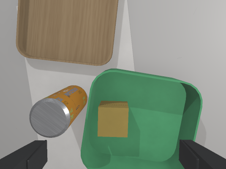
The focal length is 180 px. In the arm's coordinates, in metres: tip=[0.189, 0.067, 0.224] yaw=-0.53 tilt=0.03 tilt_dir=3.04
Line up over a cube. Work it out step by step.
Cube: at (113, 119)
Where the gripper would land: (117, 92)
Offset right in the image ≈ -0.007 m
Offset up in the image ≈ -0.038 m
Image right, in the arm's axes = (cos(yaw), sin(yaw)) = (cos(-0.53), sin(-0.53)) = (0.863, -0.506)
Image up, in the arm's axes = (-sin(yaw), cos(yaw)) = (0.506, 0.863)
Move = offset right × image right + offset up × image up = -0.007 × (0.863, -0.506) + (-0.038) × (0.506, 0.863) = (-0.025, -0.029) m
Target = tip + move = (0.189, 0.067) + (-0.025, -0.029) = (0.164, 0.038) m
Distance to move = √((-0.025)² + (-0.029)²) = 0.038 m
Lined up before moving (within 0.02 m)? 0.038 ≥ 0.02, so no
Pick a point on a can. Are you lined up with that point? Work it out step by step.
Can: at (57, 111)
Where the gripper would land: (117, 92)
Offset right in the image ≈ -0.075 m
Offset up in the image ≈ -0.003 m
Image right, in the arm's axes = (cos(yaw), sin(yaw)) = (cos(-0.53), sin(-0.53)) = (0.863, -0.506)
Image up, in the arm's axes = (-sin(yaw), cos(yaw)) = (0.506, 0.863)
Move = offset right × image right + offset up × image up = -0.075 × (0.863, -0.506) + (-0.003) × (0.506, 0.863) = (-0.066, 0.035) m
Target = tip + move = (0.189, 0.067) + (-0.066, 0.035) = (0.123, 0.102) m
Distance to move = √((-0.066)² + 0.035²) = 0.075 m
Lined up (within 0.02 m)? 0.075 ≥ 0.02, so no
